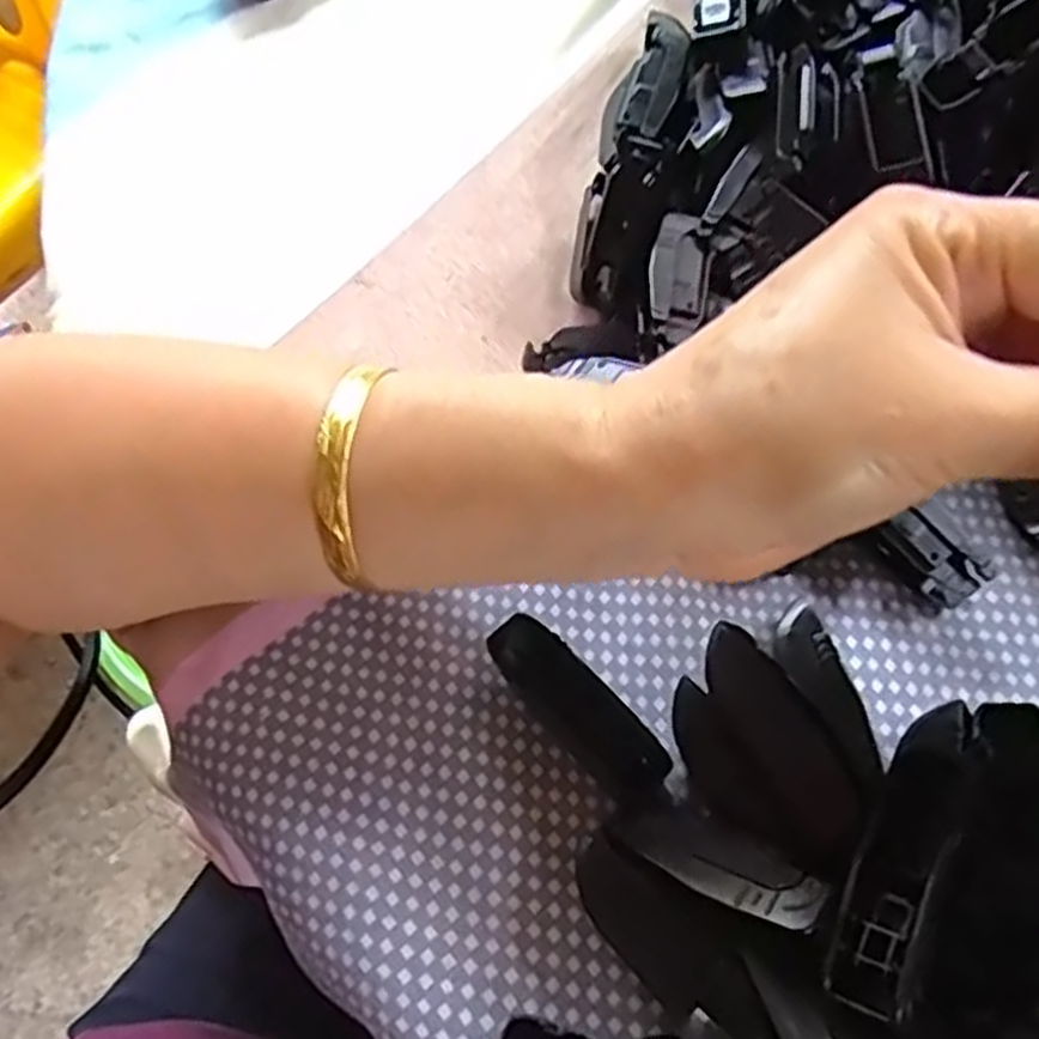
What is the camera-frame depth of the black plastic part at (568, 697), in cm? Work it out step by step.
Edge pixels: (497, 628), (656, 793)
Real size across the line of sight ≈ 5.9 cm
Size in pixels = sqrt((656 - 497)^2 + (793 - 628)^2) = 229 px
Focal length ≈ 910 px
Distance from the camera = focal length * real size / size in pixels = 910 * 5.9 / 229 = 23.4 cm
